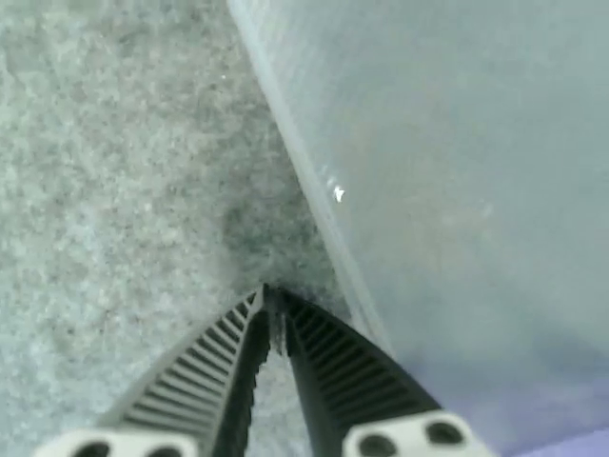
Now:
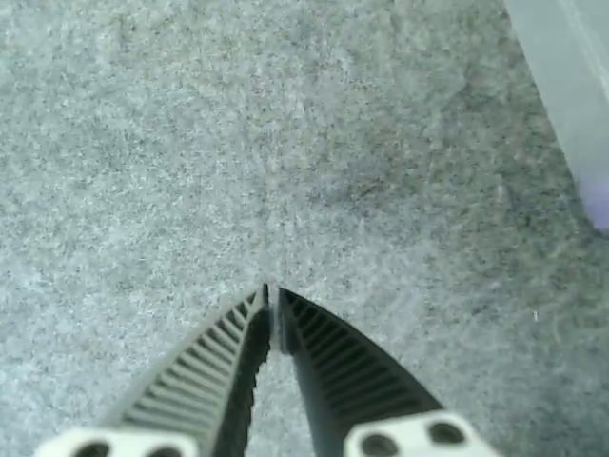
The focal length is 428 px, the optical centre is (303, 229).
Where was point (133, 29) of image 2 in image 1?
[70, 333]
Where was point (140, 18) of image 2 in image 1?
[74, 320]
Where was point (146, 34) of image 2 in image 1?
[87, 336]
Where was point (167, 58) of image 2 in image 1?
[123, 357]
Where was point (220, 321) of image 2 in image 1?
on the gripper
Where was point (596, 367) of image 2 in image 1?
out of view
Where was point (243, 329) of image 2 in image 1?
on the gripper
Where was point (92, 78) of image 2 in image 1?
[45, 396]
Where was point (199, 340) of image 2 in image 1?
on the gripper
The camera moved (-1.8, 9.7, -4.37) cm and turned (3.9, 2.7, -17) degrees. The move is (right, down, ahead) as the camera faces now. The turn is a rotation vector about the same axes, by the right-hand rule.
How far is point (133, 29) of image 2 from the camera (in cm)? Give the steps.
Match in image 1: (70, 333)
Lens distortion: small
Without the rotation = (70, 333) rotated by (-3.9, -2.7, 17) degrees = (14, 288)
Shift in y = 288 - 29 = 259 px
Pixels from centre = 288 - 229 = 59 px
Depth = (focal length · move down - pixels from centre · move ahead) / shift = (428 · 9.7 - 59 · (-4.37)) / 259 = (4151.6 - (-257.83)) / 259 = 4409.43 / 259 = 17.0 cm
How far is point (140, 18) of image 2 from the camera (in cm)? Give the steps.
Match in image 1: (74, 320)
Lens distortion: small
Without the rotation = (74, 320) rotated by (-3.9, -2.7, 17) degrees = (23, 276)
Shift in y = 276 - 18 = 258 px
Pixels from centre = 276 - 229 = 47 px
Depth = (focal length · move down - pixels from centre · move ahead) / shift = (428 · 9.7 - 47 · (-4.37)) / 258 = (4151.6 - (-205.39)) / 258 = 4356.99 / 258 = 16.9 cm
